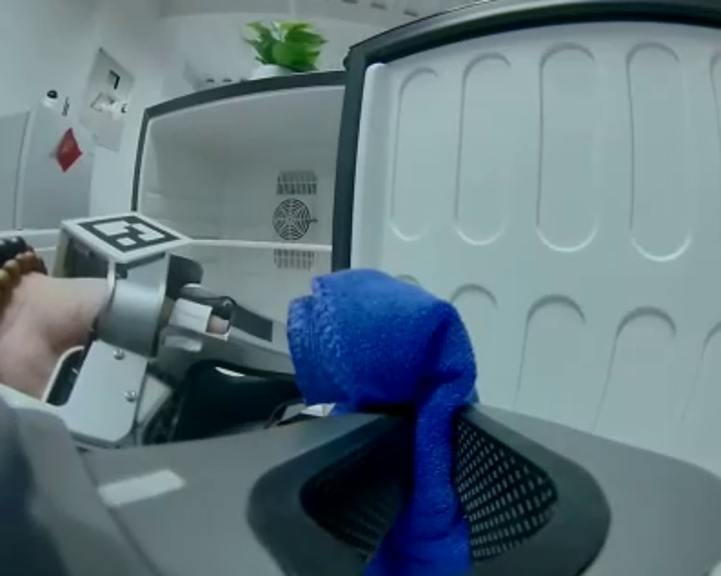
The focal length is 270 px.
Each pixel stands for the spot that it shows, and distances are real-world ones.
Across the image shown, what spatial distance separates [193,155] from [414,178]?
0.489 meters

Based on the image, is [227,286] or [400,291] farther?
[227,286]

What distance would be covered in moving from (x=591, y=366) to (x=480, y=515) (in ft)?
0.416

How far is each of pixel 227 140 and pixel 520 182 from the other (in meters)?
0.521

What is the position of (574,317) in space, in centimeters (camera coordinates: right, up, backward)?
(13.5, -2.1, -14.0)

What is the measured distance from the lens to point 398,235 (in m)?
0.227

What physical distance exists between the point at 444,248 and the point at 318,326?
0.131 metres

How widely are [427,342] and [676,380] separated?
0.566 feet

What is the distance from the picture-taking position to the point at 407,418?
0.320 ft

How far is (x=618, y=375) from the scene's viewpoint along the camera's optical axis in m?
0.123

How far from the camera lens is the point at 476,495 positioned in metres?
0.081

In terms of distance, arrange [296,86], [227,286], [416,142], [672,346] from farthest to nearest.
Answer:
[227,286] > [296,86] > [416,142] > [672,346]

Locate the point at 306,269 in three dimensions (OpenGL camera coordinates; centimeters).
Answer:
(-11.1, 3.6, -57.0)

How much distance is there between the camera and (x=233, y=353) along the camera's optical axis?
0.160 metres

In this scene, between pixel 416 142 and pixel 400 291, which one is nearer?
pixel 400 291

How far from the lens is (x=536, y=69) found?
0.426ft

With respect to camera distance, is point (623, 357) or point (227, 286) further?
point (227, 286)

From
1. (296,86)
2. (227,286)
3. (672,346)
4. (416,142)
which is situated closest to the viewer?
(672,346)

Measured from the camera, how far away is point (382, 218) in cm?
23.2

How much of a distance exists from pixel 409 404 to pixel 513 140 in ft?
0.577

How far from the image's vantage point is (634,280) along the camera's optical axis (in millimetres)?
112

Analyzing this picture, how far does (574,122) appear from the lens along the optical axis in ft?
0.398

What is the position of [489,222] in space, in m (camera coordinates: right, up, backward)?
(0.088, 0.046, -0.172)
